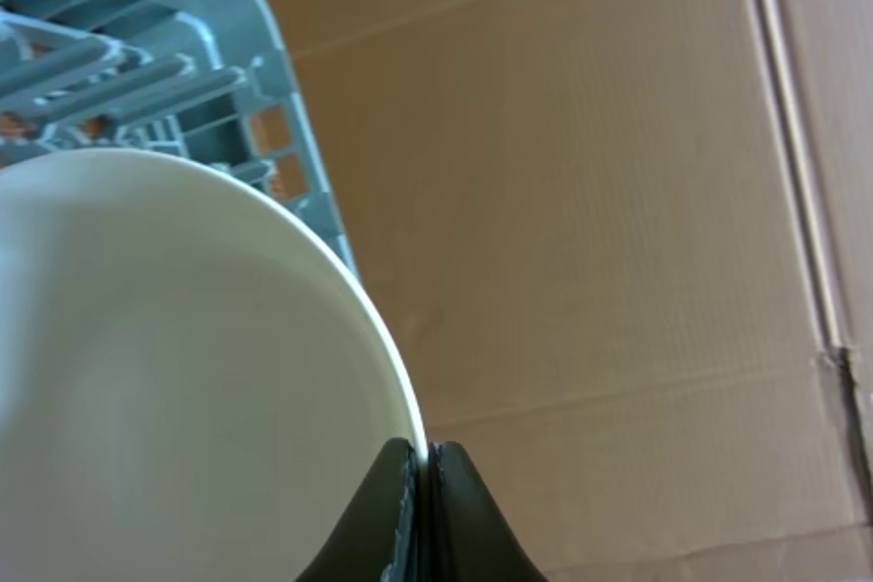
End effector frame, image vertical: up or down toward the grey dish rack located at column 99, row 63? Up.
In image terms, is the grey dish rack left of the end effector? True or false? True.
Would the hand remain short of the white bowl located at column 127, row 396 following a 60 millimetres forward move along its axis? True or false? False.
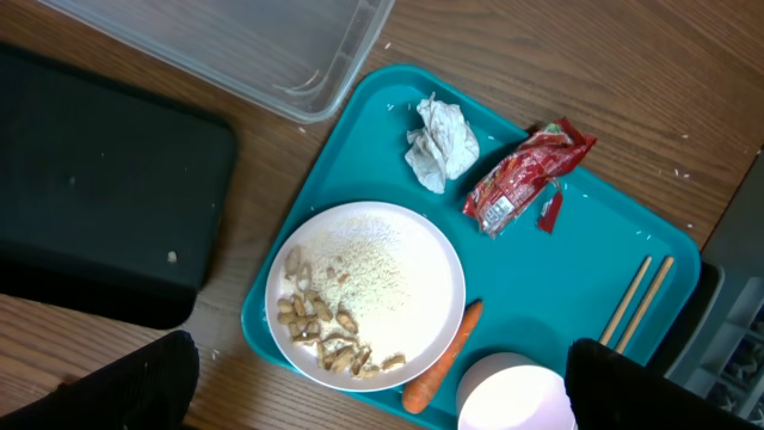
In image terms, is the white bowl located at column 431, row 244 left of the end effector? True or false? False.
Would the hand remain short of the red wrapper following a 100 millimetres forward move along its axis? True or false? True.
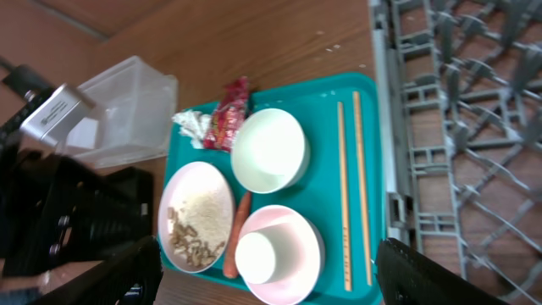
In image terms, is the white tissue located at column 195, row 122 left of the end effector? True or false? True.
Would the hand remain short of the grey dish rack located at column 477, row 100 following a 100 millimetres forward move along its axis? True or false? True.
